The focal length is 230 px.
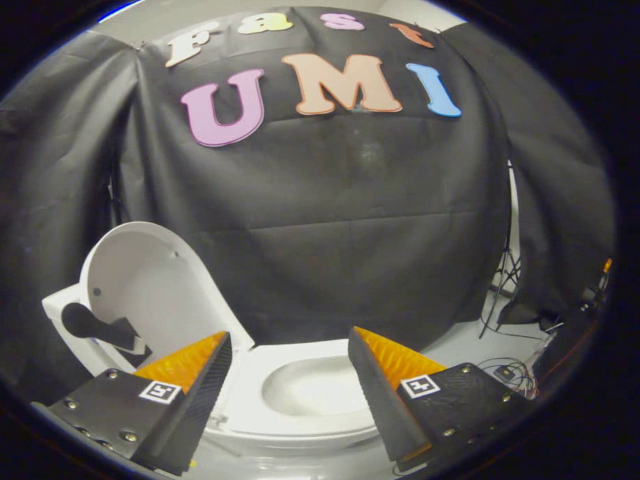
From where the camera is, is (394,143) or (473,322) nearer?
(394,143)

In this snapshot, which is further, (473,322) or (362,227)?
(473,322)

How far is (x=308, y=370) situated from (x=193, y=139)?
868 millimetres

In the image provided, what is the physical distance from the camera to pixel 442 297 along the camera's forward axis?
0.764m

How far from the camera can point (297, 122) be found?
2.070 ft

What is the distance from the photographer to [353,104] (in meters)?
0.614

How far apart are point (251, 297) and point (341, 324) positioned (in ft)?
1.135

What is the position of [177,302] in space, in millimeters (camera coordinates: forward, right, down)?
(396, -299, 151)

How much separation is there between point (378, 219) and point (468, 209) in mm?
363

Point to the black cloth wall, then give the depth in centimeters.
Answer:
(326, 219), 70.4 centimeters

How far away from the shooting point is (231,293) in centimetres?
75.1

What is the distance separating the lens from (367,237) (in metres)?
0.714

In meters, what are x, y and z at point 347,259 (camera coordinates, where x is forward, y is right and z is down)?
(0.725, 0.090, 0.069)

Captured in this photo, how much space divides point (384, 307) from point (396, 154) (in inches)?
23.61

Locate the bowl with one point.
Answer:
(313, 388)

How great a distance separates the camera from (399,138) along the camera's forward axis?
658 mm

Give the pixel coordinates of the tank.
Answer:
(59, 309)

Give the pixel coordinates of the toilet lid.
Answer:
[145, 281]

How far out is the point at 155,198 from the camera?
64.0 centimetres

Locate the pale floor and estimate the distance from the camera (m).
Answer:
(464, 347), 0.800 m

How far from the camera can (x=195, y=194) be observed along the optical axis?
0.671 m

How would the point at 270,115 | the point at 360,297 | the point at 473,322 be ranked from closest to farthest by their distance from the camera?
the point at 270,115 → the point at 360,297 → the point at 473,322
